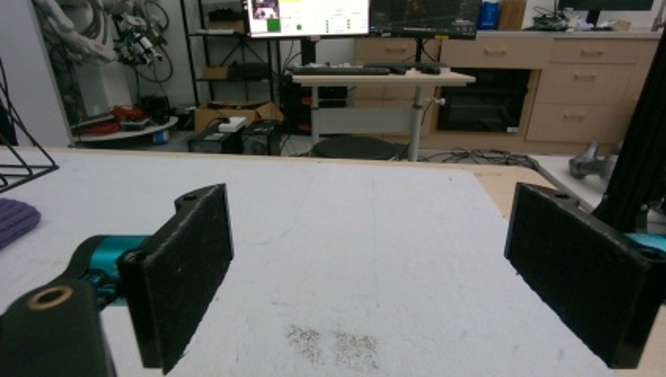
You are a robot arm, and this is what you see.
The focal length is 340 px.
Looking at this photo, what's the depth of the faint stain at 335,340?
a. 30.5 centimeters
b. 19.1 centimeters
b. 19.1 centimeters
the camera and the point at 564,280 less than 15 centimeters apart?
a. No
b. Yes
b. Yes
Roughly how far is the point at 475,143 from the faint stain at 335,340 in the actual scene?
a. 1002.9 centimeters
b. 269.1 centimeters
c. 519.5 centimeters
b. 269.1 centimeters
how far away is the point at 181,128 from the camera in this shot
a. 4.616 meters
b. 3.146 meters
b. 3.146 meters
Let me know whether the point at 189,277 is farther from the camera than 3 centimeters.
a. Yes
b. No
a. Yes
